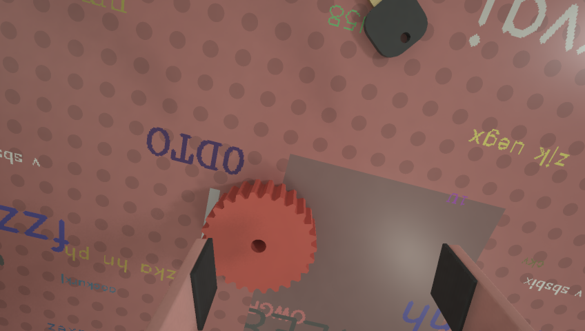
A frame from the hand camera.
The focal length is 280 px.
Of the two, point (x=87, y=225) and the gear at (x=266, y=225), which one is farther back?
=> point (x=87, y=225)
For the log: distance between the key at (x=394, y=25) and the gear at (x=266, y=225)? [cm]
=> 9.9
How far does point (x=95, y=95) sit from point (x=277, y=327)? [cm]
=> 15.6
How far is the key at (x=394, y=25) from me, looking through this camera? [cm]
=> 11.1
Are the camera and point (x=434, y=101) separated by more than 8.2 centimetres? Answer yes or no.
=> yes
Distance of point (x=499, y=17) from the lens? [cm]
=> 11.3
